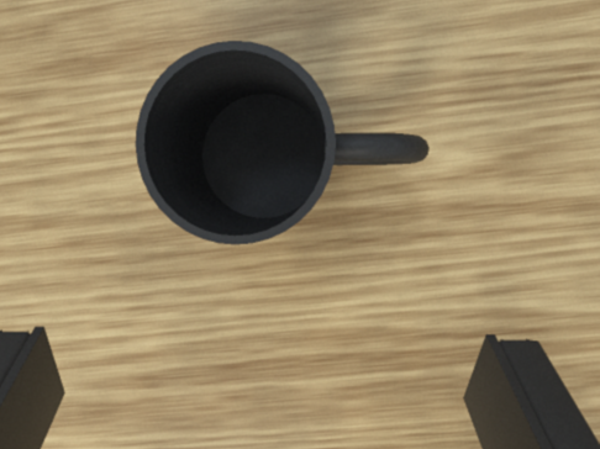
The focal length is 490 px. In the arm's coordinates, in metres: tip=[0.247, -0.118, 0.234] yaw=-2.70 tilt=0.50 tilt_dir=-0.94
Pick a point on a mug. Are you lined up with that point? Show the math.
Mug: pixel (247, 143)
Going straight down, the gripper lands at: (301, 249)
Error right in the image ≈ -0.027 m
Error up in the image ≈ 0.053 m
Image right, in the arm's axes = (cos(yaw), sin(yaw)) = (cos(-2.70), sin(-2.70)) = (-0.904, -0.427)
Image up, in the arm's axes = (-sin(yaw), cos(yaw)) = (0.427, -0.904)
Move = error right × image right + error up × image up = -0.027 × (-0.904, -0.427) + 0.053 × (0.427, -0.904) = (0.047, -0.036) m
Target = tip + move = (0.247, -0.118) + (0.047, -0.036) = (0.294, -0.154) m
Length of the move = √(0.047² + (-0.036)²) = 0.059 m
Lined up (within 0.02 m)? 0.059 ≥ 0.02, so no
